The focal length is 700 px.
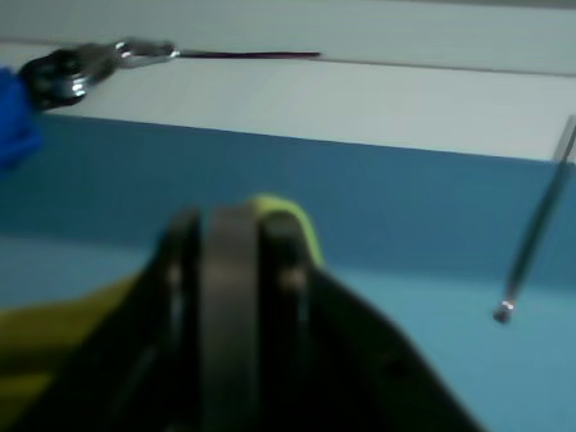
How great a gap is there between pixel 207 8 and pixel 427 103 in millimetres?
153

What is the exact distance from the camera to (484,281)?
34.4 cm

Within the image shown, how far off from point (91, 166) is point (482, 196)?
8.25 inches

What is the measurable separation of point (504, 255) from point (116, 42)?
0.258 m

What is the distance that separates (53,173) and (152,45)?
0.348ft

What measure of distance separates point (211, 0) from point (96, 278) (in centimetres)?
21.2

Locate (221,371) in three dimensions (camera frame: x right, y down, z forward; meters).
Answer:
(-0.009, 0.021, 0.093)

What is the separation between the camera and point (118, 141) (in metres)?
0.395

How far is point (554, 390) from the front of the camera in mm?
309

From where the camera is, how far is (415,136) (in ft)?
1.317

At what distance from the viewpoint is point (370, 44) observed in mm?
444

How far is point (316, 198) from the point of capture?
0.371 metres

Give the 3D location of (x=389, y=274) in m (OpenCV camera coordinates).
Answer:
(0.049, 0.030, 0.345)

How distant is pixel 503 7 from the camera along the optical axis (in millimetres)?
463

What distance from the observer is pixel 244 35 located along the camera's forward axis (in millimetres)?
448

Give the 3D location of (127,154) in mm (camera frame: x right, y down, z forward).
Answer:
(-89, -33, 390)

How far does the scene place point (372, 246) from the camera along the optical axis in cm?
35.5
